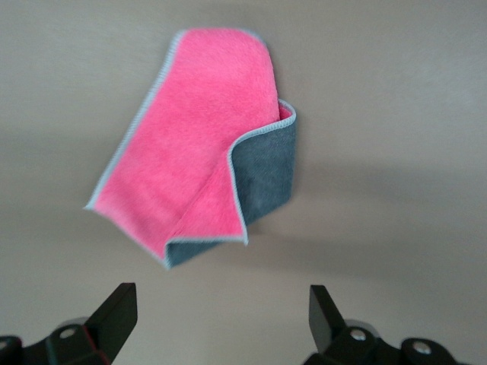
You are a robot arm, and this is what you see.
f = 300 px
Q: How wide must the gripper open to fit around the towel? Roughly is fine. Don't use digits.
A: Sixteen centimetres.
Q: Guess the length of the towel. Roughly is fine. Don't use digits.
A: Twenty-three centimetres.
